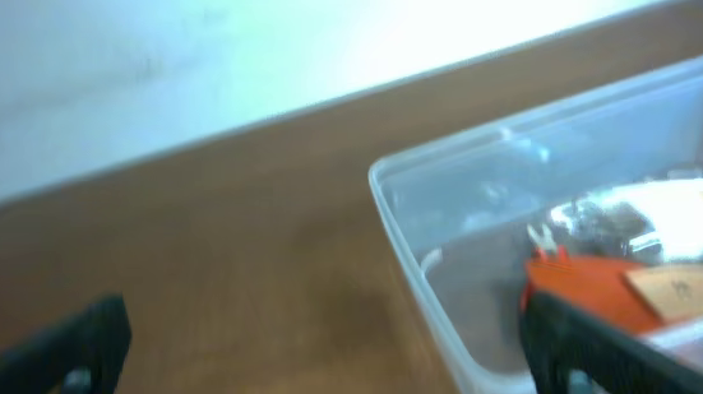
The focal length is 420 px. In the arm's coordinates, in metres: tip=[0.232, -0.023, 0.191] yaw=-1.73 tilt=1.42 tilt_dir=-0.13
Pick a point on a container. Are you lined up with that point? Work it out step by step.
Container: at (463, 186)
Going straight down, the gripper lands: below the image
Error right in the image ≈ 0.082 m
Error up in the image ≈ 0.211 m
Image right, in the arm's axes = (cos(yaw), sin(yaw)) = (cos(-1.73), sin(-1.73)) = (-0.159, -0.987)
Image up, in the arm's axes = (-sin(yaw), cos(yaw)) = (0.987, -0.159)
Move = error right × image right + error up × image up = 0.082 × (-0.159, -0.987) + 0.211 × (0.987, -0.159) = (0.195, -0.114) m
Target = tip + move = (0.232, -0.023) + (0.195, -0.114) = (0.427, -0.137) m
Distance to move = √(0.195² + (-0.114)²) = 0.226 m
Lined up (within 0.02 m)? 0.226 ≥ 0.02, so no
